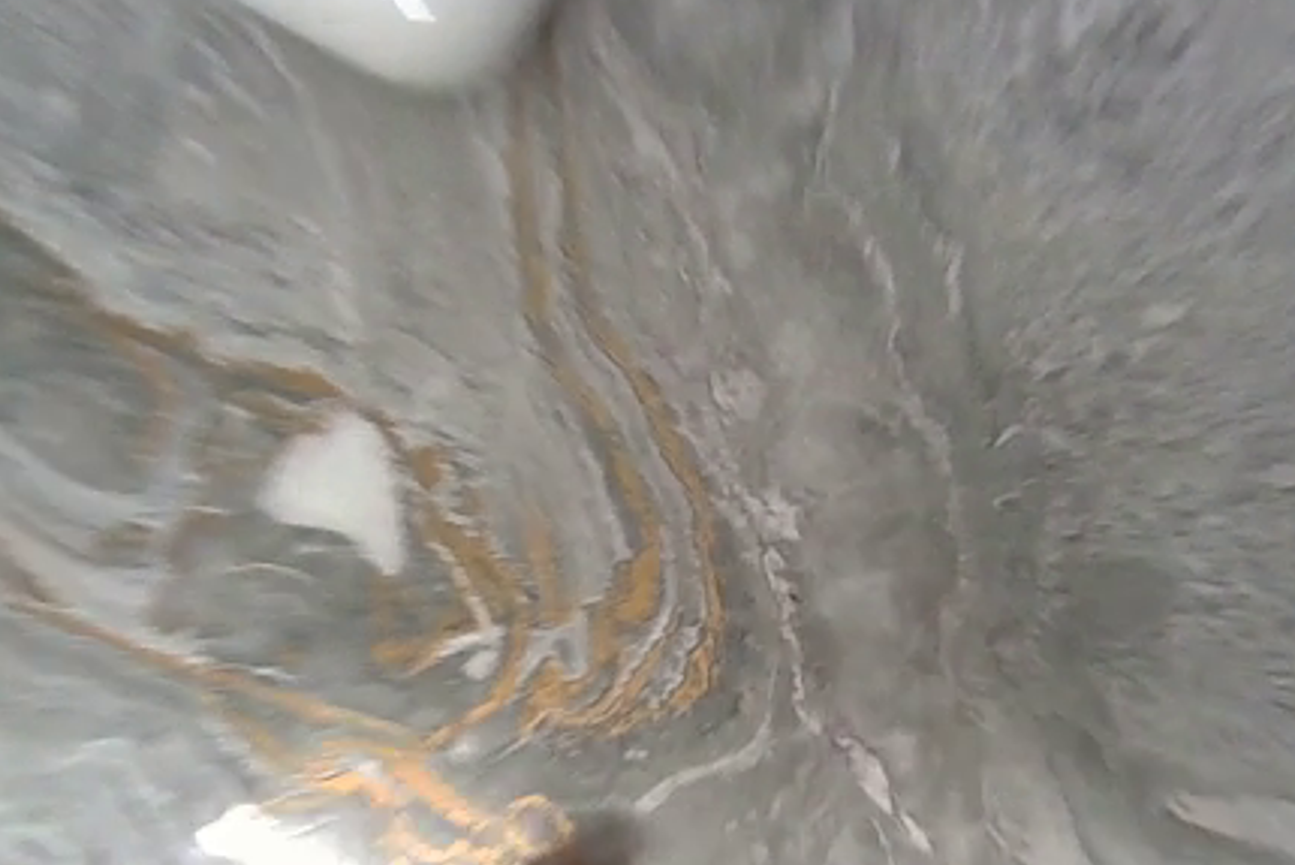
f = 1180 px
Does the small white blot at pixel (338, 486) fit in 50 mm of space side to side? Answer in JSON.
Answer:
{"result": true}
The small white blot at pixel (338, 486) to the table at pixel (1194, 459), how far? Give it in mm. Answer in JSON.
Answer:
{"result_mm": 105}
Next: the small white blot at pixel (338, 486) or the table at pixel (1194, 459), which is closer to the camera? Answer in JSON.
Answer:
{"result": "table"}
